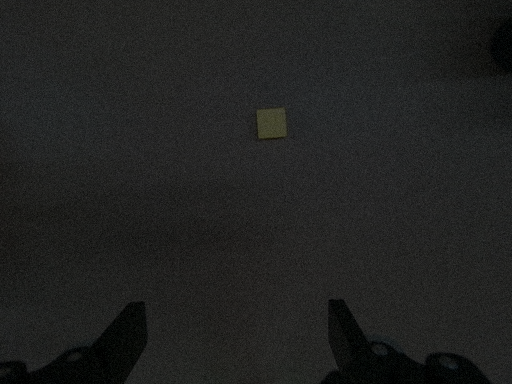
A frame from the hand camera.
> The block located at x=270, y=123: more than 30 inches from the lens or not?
no
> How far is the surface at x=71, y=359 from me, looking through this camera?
~4.0 inches
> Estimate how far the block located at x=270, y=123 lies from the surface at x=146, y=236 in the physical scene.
~13.3 inches
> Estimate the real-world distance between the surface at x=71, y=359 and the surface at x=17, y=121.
~26.3 inches
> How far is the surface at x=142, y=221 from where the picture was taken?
~24.5 inches
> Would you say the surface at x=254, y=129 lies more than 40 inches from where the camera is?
no
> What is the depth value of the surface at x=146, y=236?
~24.7 inches
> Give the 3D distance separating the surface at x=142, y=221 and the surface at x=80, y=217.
~5.1 inches
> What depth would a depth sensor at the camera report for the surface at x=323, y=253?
~24.6 inches
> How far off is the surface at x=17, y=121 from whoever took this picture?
~23.4 inches
